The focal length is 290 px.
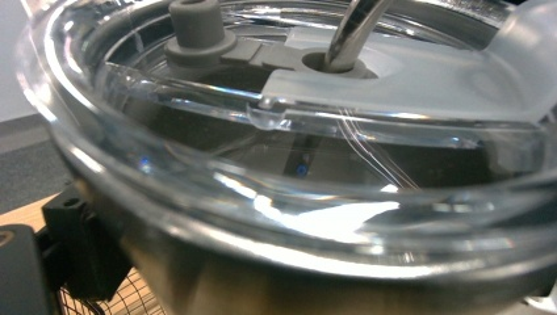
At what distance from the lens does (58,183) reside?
1.171m

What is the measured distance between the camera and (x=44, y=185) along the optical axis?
45.47 inches

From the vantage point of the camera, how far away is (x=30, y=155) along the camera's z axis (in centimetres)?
129.1

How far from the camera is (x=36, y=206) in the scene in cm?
34.6

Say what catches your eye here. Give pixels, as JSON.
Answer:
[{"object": "clear lid", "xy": [296, 151]}, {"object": "metal straw", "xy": [355, 30]}]
